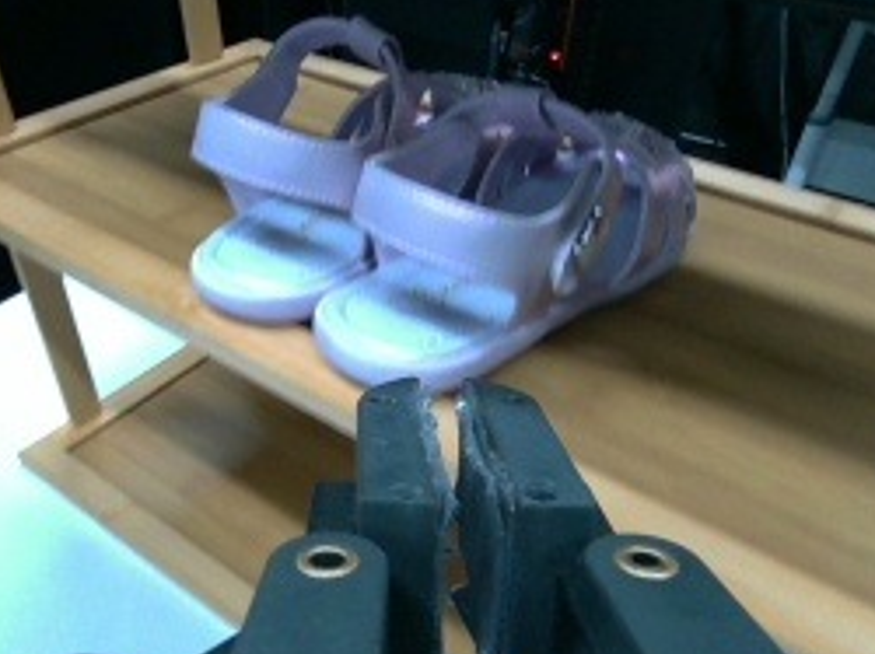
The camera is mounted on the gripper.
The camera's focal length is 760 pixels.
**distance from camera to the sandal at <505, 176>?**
Around 24.0 cm

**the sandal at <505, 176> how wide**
Around 7.0 cm

